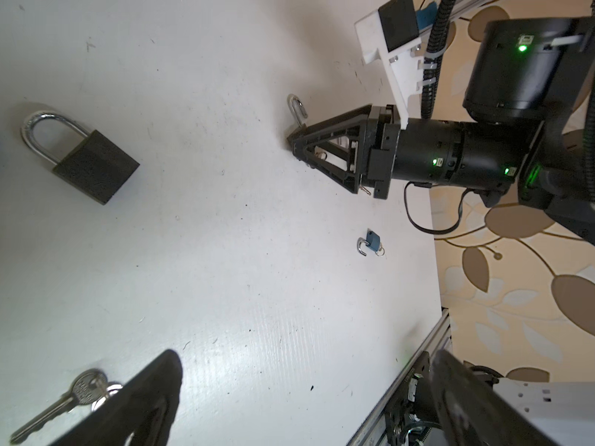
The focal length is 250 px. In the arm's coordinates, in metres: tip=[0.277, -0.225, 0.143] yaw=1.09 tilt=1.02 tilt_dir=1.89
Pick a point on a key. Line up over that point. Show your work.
Key: pixel (89, 387)
Spot straight below the gripper: (169, 323)
Offset right in the picture: about -0.041 m
Offset up in the picture: about -0.028 m
Picture right, in the arm's axes = (cos(yaw), sin(yaw)) = (cos(1.09), sin(1.09)) = (0.462, 0.887)
Picture up, in the arm's axes = (-sin(yaw), cos(yaw)) = (-0.887, 0.462)
Move = offset right * picture right + offset up * picture up = -0.041 * (0.462, 0.887) + (-0.028) * (-0.887, 0.462) = (0.006, -0.049) m
Goal = tip + move = (0.277, -0.225) + (0.006, -0.049) = (0.283, -0.274) m
Distance to move = sqrt(0.006^2 + (-0.049)^2) = 0.049 m
Lined up before the move (within 0.02 m)? 0.049 >= 0.02, so no
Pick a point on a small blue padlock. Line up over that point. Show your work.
Small blue padlock: pixel (371, 240)
Spot straight below the gripper: (169, 323)
Offset right in the picture: about 0.280 m
Offset up in the picture: about 0.078 m
Picture right, in the arm's axes = (cos(yaw), sin(yaw)) = (cos(1.09), sin(1.09)) = (0.462, 0.887)
Picture up, in the arm's axes = (-sin(yaw), cos(yaw)) = (-0.887, 0.462)
Move = offset right * picture right + offset up * picture up = 0.280 * (0.462, 0.887) + 0.078 * (-0.887, 0.462) = (0.060, 0.284) m
Goal = tip + move = (0.277, -0.225) + (0.060, 0.284) = (0.337, 0.059) m
Distance to move = sqrt(0.060^2 + 0.284^2) = 0.290 m
Lined up before the move (within 0.02 m)? 0.290 >= 0.02, so no
